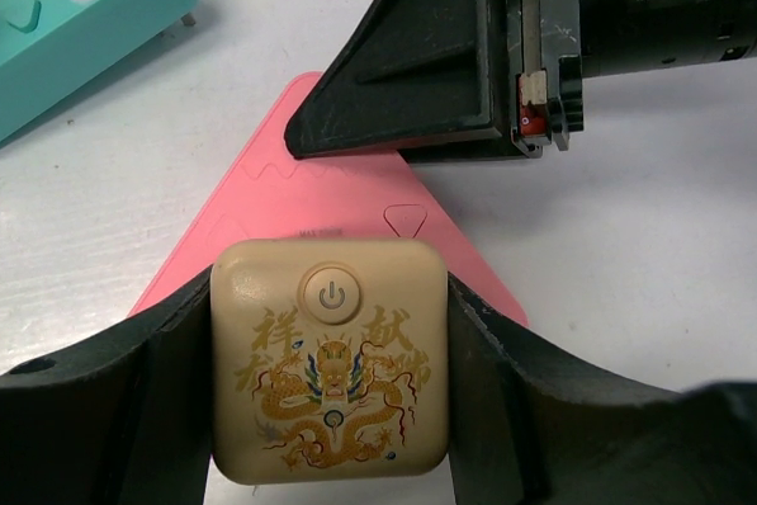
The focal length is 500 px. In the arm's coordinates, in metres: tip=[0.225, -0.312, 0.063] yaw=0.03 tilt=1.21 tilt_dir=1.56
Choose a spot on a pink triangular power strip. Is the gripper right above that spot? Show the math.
Pink triangular power strip: pixel (270, 197)
Spot straight below the gripper: (337, 279)
Gap right in the image ~ -0.024 m
Gap up in the image ~ 0.035 m
Image right, in the arm's axes = (cos(yaw), sin(yaw)) = (cos(0.03), sin(0.03)) = (1.000, 0.030)
Image up, in the arm's axes = (-sin(yaw), cos(yaw)) = (-0.030, 1.000)
Move = gap right * image right + gap up * image up = -0.024 * (1.000, 0.030) + 0.035 * (-0.030, 1.000) = (-0.025, 0.034) m
New position = tip + move = (0.225, -0.312) + (-0.025, 0.034) = (0.200, -0.278) m
Length of the move = sqrt((-0.025)**2 + 0.034**2) = 0.042 m
Lined up (within 0.02 m)? 0.042 >= 0.02, so no
